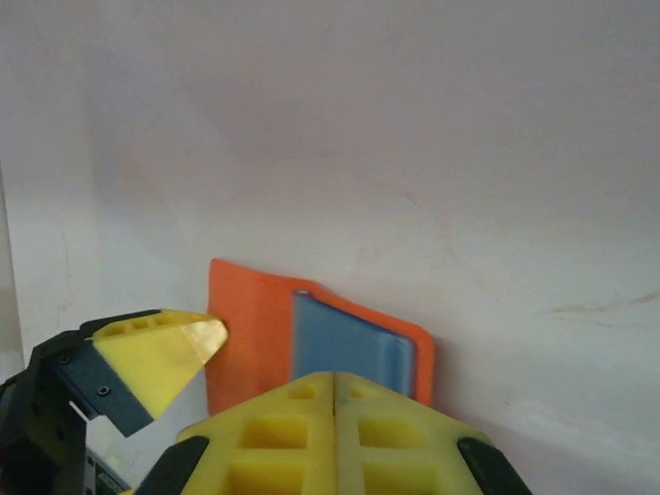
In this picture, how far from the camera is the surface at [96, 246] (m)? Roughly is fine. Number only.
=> 0.35
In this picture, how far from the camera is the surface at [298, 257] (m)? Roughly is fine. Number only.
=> 0.19
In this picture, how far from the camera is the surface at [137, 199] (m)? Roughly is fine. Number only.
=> 0.29
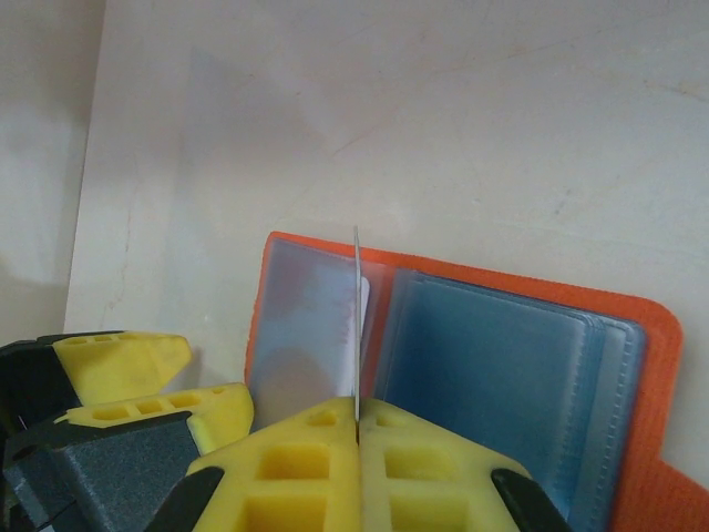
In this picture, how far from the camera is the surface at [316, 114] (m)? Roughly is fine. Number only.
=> 0.19
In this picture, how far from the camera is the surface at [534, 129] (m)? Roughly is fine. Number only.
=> 0.12
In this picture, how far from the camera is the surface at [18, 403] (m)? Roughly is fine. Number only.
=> 0.19
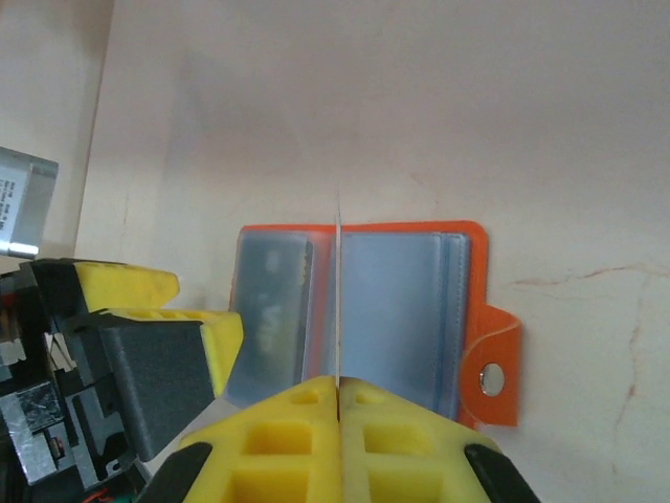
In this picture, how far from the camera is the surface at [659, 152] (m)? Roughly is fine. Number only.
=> 0.12
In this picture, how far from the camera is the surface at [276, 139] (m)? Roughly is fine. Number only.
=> 0.25
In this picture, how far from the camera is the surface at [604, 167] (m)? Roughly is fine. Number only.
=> 0.13
